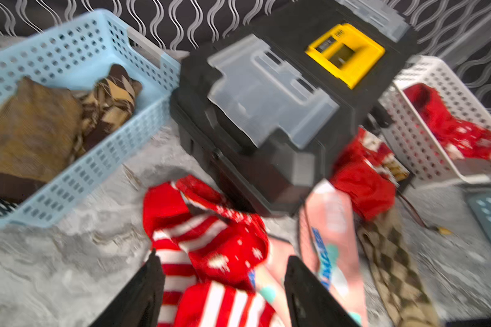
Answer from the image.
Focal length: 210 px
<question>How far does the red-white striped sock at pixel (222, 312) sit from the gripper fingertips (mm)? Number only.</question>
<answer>162</answer>
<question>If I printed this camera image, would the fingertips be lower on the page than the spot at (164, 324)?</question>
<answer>no</answer>
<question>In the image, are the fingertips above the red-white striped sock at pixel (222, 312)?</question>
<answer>yes</answer>
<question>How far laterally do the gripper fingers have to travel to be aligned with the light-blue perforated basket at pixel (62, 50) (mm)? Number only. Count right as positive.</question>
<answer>-277</answer>
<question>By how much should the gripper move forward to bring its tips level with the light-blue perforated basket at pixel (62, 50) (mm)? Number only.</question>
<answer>323</answer>
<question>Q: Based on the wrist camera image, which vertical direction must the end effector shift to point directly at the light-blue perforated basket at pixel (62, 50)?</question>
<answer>up</answer>
